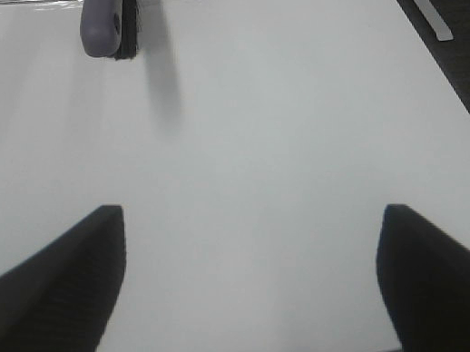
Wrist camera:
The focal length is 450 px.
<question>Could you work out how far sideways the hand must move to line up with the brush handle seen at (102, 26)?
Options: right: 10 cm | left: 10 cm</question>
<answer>left: 10 cm</answer>
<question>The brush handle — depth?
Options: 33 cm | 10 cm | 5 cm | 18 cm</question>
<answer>33 cm</answer>
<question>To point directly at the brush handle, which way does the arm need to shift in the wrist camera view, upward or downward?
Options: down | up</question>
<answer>up</answer>
